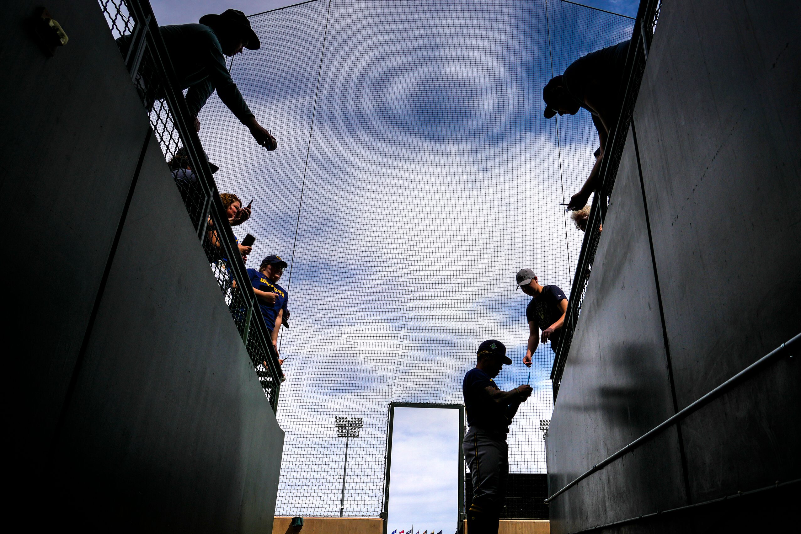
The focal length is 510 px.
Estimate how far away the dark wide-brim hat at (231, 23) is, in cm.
277.9
